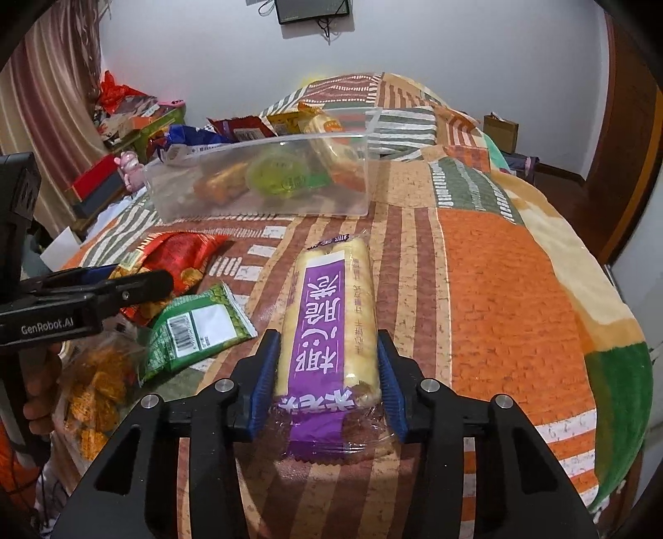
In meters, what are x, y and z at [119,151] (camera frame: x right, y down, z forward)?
(-1.363, -0.830, 1.147)

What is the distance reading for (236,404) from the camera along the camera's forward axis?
2.73 inches

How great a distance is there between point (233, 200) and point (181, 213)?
8.2 cm

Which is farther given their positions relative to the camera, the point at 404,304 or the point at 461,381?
the point at 404,304

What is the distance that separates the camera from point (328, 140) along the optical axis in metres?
0.166

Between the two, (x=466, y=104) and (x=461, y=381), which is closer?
(x=461, y=381)

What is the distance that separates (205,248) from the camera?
182 millimetres

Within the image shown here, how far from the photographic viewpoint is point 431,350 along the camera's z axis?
12.0 centimetres

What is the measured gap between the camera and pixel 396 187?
0.792ft

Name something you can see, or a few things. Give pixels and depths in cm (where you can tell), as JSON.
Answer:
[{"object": "clear plastic bin", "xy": [265, 182]}, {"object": "green packet", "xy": [199, 324], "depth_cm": 13.5}]

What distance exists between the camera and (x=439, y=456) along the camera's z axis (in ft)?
0.150

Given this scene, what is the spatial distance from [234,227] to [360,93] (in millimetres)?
490

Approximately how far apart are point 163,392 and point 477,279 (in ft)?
0.672

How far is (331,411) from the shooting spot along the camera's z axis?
0.264 feet

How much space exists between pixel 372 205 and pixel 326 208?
0.043 metres

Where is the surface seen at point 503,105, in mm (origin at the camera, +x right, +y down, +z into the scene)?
(1145, -1086, 1058)

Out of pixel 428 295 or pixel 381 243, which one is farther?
pixel 381 243

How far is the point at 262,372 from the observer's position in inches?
3.34
